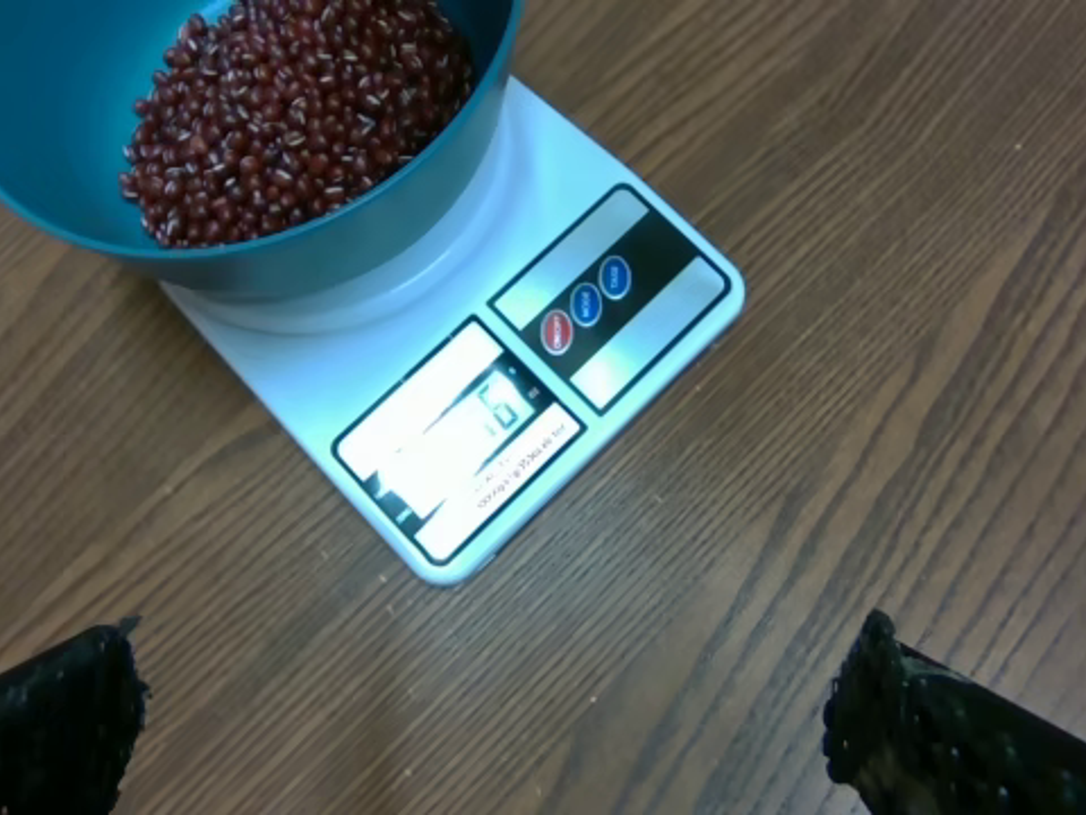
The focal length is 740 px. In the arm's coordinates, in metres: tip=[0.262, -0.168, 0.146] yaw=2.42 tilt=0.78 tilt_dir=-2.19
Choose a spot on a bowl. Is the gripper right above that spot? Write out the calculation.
Bowl: pixel (48, 59)
Where the gripper would land: (543, 660)
Error right in the picture ≈ -0.153 m
Error up in the picture ≈ 0.181 m
Picture right, in the arm's axes = (cos(yaw), sin(yaw)) = (cos(2.42), sin(2.42)) = (-0.751, 0.661)
Picture up, in the arm's axes = (-sin(yaw), cos(yaw)) = (-0.661, -0.751)
Move = error right × picture right + error up × picture up = -0.153 × (-0.751, 0.661) + 0.181 × (-0.661, -0.751) = (-0.005, -0.237) m
Target = tip + move = (0.262, -0.168) + (-0.005, -0.237) = (0.257, -0.405) m
Length of the move = √((-0.005)² + (-0.237)²) = 0.237 m
Lined up (within 0.02 m)? 0.237 ≥ 0.02, so no
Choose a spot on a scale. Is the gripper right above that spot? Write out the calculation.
Scale: pixel (455, 374)
Where the gripper would land: (543, 660)
Error right in the picture ≈ -0.027 m
Error up in the picture ≈ 0.092 m
Picture right, in the arm's axes = (cos(yaw), sin(yaw)) = (cos(2.42), sin(2.42)) = (-0.751, 0.661)
Picture up, in the arm's axes = (-sin(yaw), cos(yaw)) = (-0.661, -0.751)
Move = error right × picture right + error up × picture up = -0.027 × (-0.751, 0.661) + 0.092 × (-0.661, -0.751) = (-0.041, -0.087) m
Target = tip + move = (0.262, -0.168) + (-0.041, -0.087) = (0.221, -0.255) m
Length of the move = √((-0.041)² + (-0.087)²) = 0.096 m
Lined up (within 0.02 m)? 0.096 ≥ 0.02, so no
